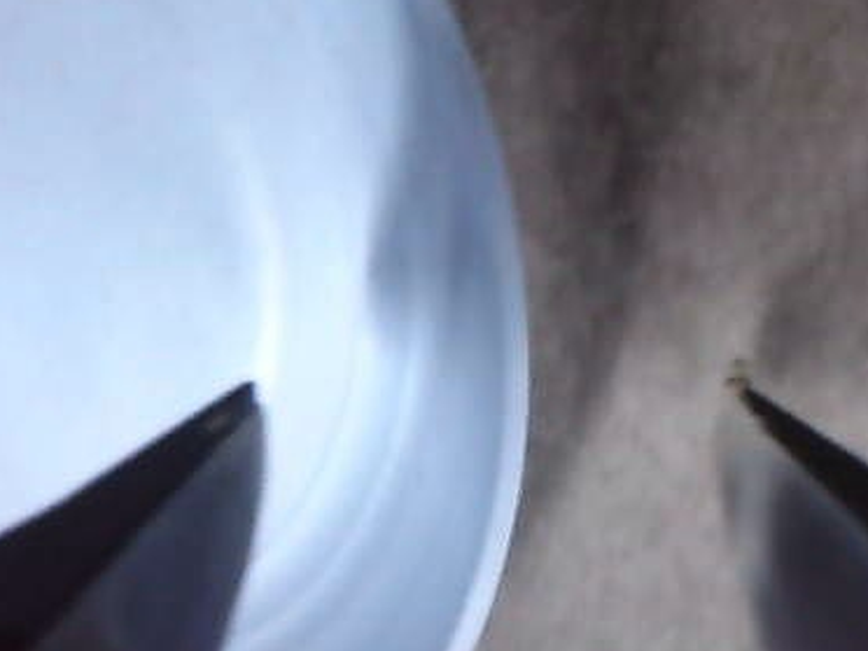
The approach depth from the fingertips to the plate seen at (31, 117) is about 3.6 centimetres.
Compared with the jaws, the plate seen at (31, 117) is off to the left.
